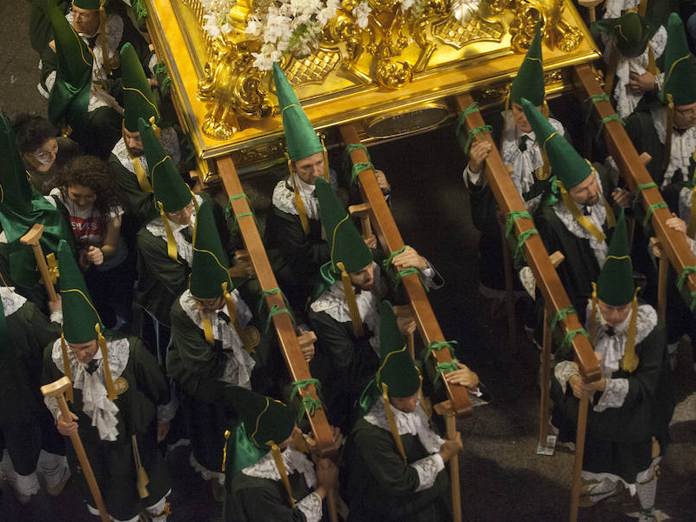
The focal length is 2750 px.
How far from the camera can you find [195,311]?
47.8ft

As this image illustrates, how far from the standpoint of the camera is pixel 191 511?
632 inches

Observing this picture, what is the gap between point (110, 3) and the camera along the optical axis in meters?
18.7

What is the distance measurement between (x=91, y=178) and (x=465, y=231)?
355 centimetres

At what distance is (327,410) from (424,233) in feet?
10.4

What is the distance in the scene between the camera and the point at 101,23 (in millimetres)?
18051

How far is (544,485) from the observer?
52.4ft

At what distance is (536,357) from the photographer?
56.4 feet

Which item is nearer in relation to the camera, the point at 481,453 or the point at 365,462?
the point at 365,462

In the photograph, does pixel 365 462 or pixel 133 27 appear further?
pixel 133 27

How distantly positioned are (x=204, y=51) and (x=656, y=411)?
4.09 metres

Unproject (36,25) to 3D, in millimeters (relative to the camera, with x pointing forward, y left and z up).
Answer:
(18677, 2118, 1598)

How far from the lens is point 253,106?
636 inches

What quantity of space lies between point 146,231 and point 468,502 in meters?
2.42

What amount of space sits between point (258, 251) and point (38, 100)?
5897 millimetres

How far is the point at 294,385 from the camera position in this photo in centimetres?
1420

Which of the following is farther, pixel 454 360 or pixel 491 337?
pixel 491 337

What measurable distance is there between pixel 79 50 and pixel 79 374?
324 centimetres

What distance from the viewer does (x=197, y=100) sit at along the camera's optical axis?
54.4 feet

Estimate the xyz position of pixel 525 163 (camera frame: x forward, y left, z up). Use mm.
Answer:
(16060, -1039, 572)

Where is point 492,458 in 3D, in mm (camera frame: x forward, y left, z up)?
(16310, -859, -1169)
